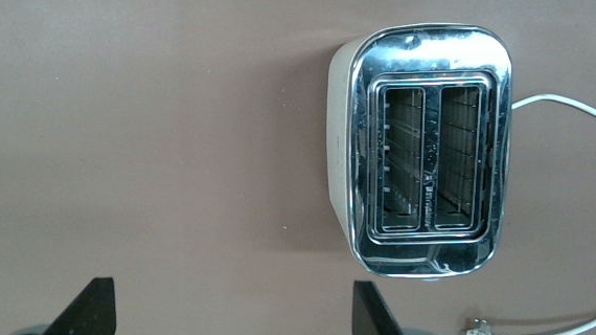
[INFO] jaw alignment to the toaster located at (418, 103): 0.161 metres right, 0.070 metres up
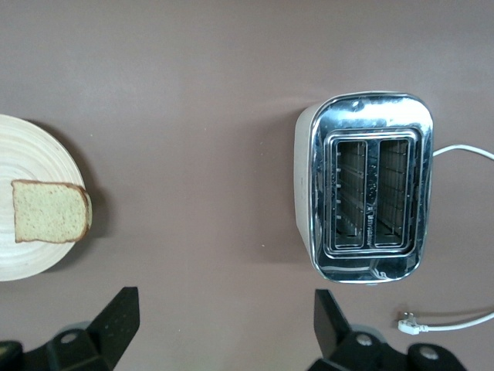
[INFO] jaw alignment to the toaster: 0.162 metres right, 0.060 metres up
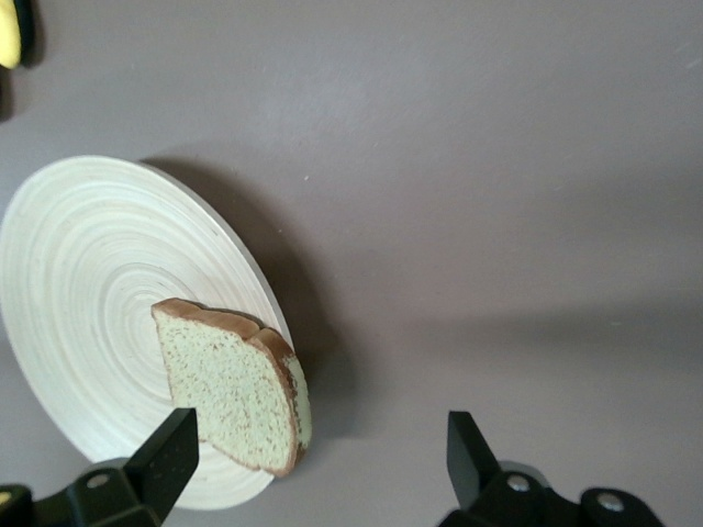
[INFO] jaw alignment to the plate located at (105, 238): 0.185 metres left, 0.060 metres up
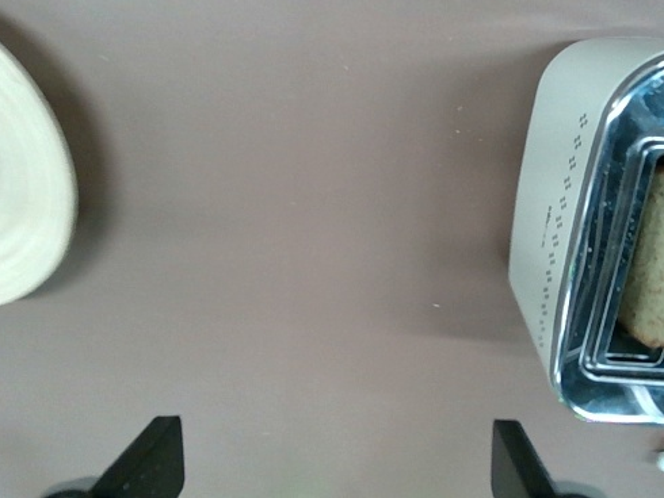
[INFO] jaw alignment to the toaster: 0.146 metres right, 0.118 metres up
